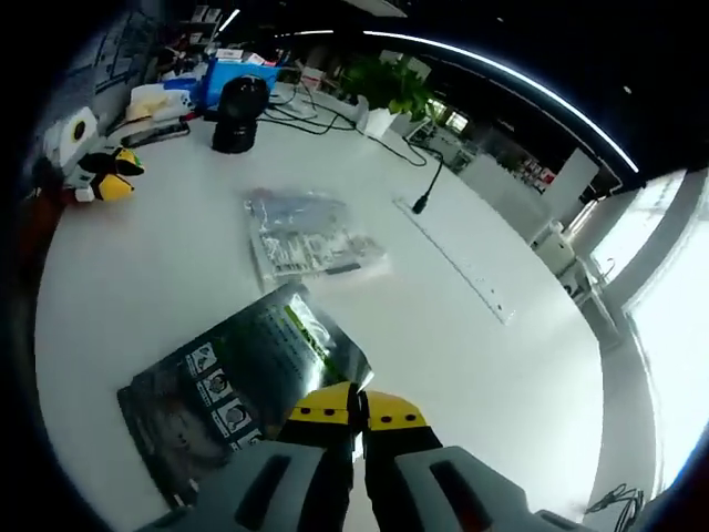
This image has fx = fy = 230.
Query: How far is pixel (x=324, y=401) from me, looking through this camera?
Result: 8.6 centimetres.
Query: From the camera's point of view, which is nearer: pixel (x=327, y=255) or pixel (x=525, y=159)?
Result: Pixel (x=327, y=255).
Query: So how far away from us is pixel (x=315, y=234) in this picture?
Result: 24.3 centimetres.
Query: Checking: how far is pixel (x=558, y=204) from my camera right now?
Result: 356.9 centimetres.
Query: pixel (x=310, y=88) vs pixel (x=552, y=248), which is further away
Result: Pixel (x=552, y=248).
